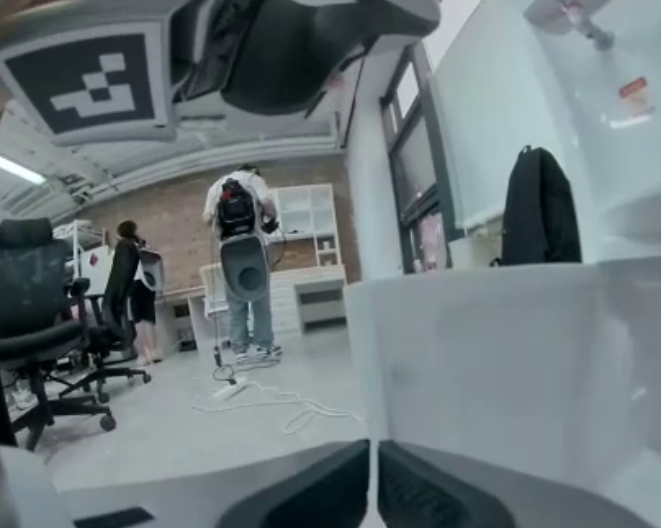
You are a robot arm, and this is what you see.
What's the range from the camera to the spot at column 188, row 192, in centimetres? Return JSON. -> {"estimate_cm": 360.8}
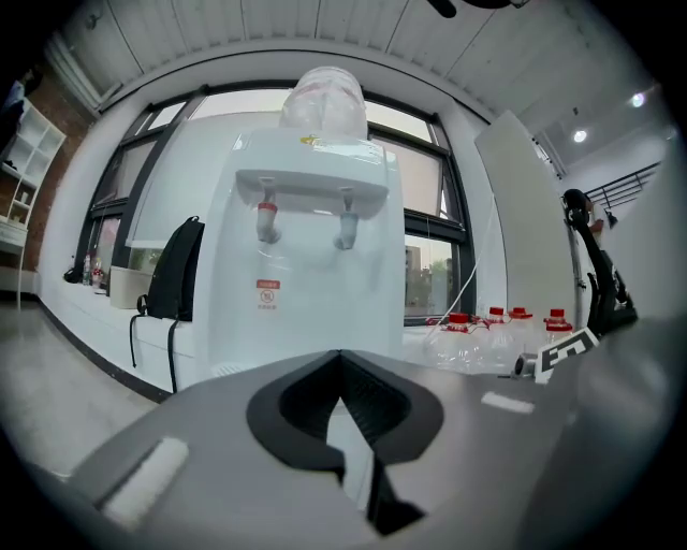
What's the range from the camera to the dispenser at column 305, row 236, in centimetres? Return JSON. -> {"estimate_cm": 24.1}
